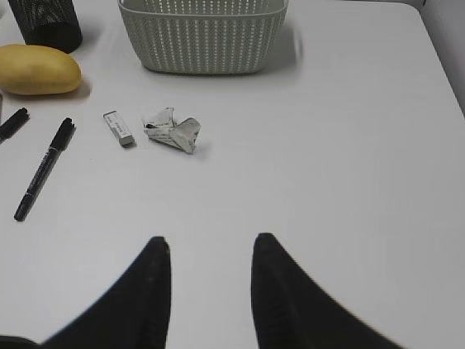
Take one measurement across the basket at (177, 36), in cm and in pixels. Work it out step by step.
Actual size ≈ 18.0 cm
Opposite edges: (129, 37), (276, 37)
Size in the image = 276 - 129 = 147 px
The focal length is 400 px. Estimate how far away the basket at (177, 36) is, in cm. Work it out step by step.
Depth = focal length · actual size / size in the image = 400 · 18.0 / 147 = 49.0 cm
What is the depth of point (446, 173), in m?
0.434
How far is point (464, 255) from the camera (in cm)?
37.5
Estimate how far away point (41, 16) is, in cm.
52.9
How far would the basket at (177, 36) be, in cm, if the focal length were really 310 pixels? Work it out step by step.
Depth = focal length · actual size / size in the image = 310 · 18.0 / 147 = 38.0 cm
